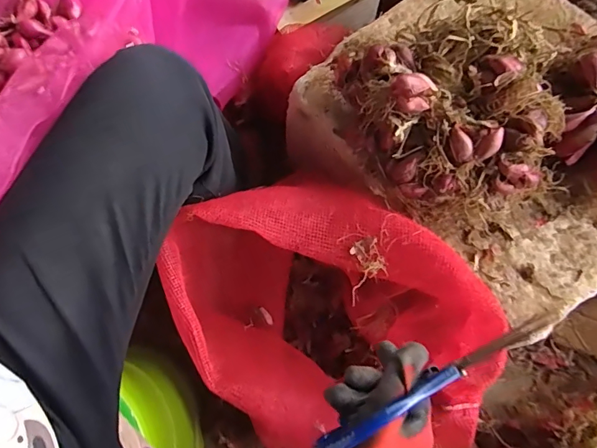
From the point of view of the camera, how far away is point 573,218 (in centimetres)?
56.4

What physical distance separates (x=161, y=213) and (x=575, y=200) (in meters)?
0.50

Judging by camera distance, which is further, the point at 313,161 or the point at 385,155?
the point at 313,161

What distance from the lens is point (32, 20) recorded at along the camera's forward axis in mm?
513

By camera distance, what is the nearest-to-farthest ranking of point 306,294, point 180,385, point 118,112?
point 118,112 < point 306,294 < point 180,385

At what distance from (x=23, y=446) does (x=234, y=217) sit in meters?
0.30

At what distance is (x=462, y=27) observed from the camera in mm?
484

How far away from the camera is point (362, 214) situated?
513 millimetres

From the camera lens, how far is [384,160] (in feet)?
1.75

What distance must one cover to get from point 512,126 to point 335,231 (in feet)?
0.71

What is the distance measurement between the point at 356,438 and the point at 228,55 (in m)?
0.63

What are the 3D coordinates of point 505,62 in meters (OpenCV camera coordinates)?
(0.213, -0.169, 0.470)

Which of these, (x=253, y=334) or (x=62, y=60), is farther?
(x=253, y=334)

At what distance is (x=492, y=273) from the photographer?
1.793ft

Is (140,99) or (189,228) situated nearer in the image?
(140,99)

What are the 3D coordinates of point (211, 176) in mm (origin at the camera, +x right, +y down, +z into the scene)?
(-102, -55, 499)

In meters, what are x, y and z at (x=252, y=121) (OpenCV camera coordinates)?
(-0.093, -0.201, 0.842)

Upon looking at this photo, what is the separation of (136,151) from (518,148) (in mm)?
384

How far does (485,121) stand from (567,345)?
556 mm

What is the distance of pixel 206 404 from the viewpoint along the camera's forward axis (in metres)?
0.77

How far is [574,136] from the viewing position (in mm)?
529

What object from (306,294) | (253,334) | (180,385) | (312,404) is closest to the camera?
(312,404)

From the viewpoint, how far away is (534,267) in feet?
1.80
